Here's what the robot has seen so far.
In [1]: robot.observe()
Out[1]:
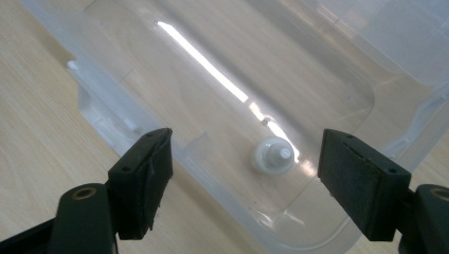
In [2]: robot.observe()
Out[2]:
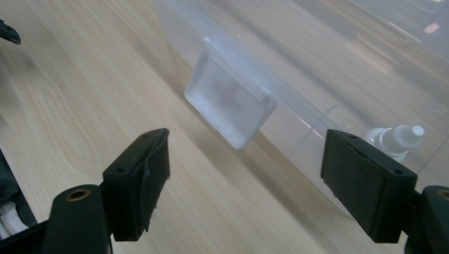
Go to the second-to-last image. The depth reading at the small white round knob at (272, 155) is 22.9 centimetres.
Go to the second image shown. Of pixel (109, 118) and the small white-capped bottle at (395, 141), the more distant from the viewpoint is pixel (109, 118).
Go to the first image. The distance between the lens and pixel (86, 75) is 14.1 centimetres.
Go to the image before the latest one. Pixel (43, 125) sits 24.0 centimetres from the camera.
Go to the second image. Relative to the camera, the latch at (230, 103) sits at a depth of 16.6 centimetres.
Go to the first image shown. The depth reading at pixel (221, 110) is 23.9 centimetres.
